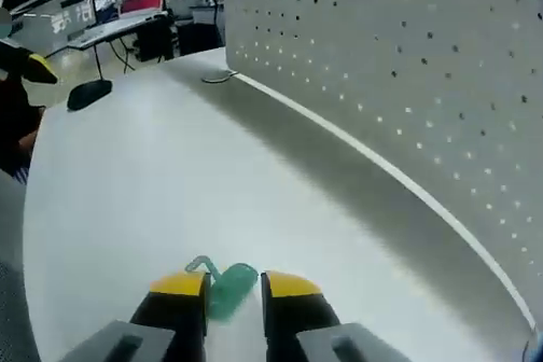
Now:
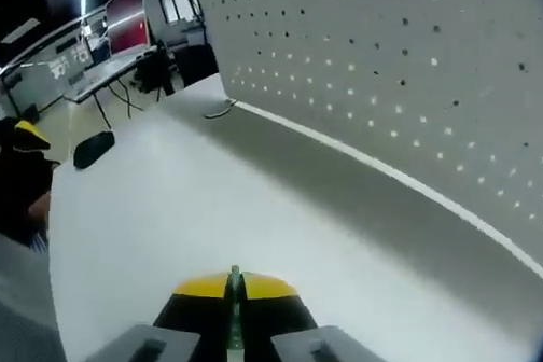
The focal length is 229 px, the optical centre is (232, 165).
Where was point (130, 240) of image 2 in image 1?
[115, 178]
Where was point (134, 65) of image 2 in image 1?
[141, 25]
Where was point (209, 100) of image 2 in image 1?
[209, 67]
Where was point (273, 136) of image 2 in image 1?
[266, 107]
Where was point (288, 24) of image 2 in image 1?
[301, 9]
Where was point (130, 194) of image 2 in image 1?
[121, 138]
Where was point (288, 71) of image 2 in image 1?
[292, 51]
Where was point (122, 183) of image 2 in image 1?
[114, 128]
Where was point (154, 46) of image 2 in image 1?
[165, 11]
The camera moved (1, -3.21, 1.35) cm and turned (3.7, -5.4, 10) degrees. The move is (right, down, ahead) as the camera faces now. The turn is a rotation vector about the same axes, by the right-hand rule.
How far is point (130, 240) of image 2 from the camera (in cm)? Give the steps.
Same point in image 1: (115, 178)
Lens distortion: too large to triangulate
Depth by eye ≈ 21.8 cm
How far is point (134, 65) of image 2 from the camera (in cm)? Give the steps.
Same point in image 1: (141, 25)
Lens distortion: too large to triangulate
Depth by eye ≈ 52.0 cm
